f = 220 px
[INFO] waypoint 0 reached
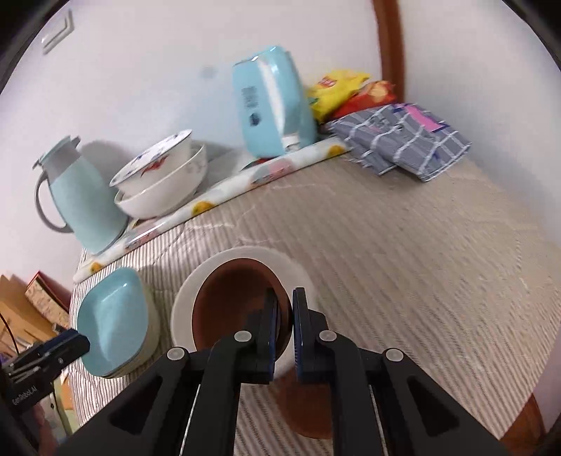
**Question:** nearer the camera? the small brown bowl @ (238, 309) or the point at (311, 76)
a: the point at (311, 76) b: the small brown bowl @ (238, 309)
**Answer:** b: the small brown bowl @ (238, 309)

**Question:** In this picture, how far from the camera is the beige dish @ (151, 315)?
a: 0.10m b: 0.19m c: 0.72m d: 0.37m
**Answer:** b: 0.19m

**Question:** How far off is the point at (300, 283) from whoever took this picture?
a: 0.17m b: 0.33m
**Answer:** a: 0.17m

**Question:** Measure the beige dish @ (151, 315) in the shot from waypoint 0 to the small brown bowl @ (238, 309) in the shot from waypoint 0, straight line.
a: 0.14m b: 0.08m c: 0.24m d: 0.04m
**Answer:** a: 0.14m

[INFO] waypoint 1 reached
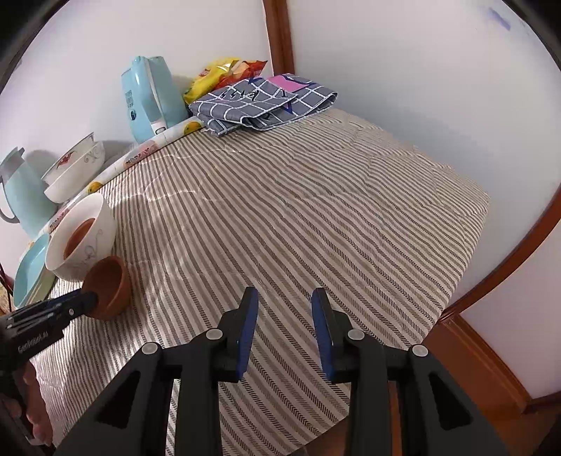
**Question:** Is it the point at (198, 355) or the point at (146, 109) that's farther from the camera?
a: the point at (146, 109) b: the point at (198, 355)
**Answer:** a: the point at (146, 109)

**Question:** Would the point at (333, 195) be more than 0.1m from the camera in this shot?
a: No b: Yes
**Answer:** b: Yes

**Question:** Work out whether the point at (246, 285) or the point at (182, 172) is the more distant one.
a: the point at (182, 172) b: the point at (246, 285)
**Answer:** a: the point at (182, 172)

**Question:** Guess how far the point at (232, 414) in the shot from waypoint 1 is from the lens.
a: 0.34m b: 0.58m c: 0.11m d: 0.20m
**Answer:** c: 0.11m

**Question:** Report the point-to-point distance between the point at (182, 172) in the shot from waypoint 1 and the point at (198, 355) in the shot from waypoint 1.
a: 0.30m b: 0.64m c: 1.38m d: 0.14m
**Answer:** a: 0.30m

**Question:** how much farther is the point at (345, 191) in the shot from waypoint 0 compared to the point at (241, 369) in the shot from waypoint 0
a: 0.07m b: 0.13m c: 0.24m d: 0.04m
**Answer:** c: 0.24m

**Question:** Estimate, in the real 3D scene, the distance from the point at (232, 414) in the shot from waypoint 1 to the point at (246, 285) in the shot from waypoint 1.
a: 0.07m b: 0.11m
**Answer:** b: 0.11m

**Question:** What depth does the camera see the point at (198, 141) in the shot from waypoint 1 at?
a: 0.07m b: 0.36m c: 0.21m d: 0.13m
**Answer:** b: 0.36m

